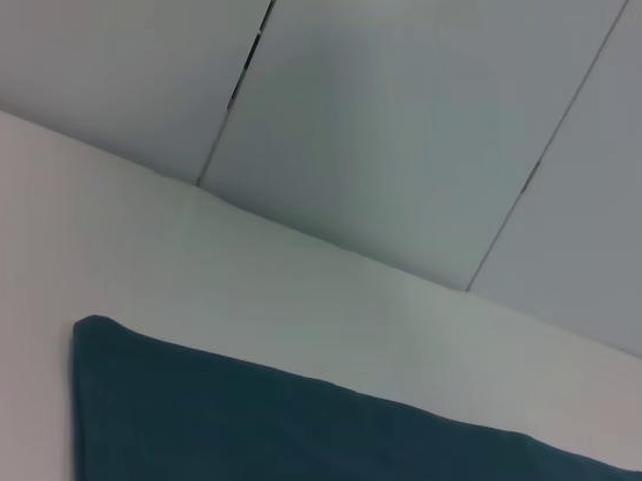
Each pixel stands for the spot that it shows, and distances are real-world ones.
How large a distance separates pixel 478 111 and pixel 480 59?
6.4 cm

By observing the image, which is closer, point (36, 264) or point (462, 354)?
point (36, 264)

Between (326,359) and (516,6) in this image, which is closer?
(326,359)

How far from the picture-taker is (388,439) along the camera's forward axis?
48.2cm

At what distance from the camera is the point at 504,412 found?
2.081 feet

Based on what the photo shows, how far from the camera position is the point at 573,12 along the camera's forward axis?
0.881 m

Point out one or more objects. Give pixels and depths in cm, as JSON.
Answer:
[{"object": "shirt", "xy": [281, 443], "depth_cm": 41.8}]

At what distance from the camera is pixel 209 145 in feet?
2.781

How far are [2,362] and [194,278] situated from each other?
23.4 cm

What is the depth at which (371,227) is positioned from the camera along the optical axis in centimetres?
92.4

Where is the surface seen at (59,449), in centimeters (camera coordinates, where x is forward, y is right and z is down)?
(33.0, -12.3, 9.8)

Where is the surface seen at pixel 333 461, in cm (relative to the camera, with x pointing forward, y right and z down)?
(42.5, 0.7, 13.3)

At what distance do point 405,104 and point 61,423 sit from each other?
63.3 centimetres

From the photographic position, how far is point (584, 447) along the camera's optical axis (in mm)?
638

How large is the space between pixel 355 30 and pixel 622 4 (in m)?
0.339

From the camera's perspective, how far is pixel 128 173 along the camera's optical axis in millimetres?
794

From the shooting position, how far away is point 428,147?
0.902 m

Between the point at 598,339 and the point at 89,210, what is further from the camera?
the point at 598,339
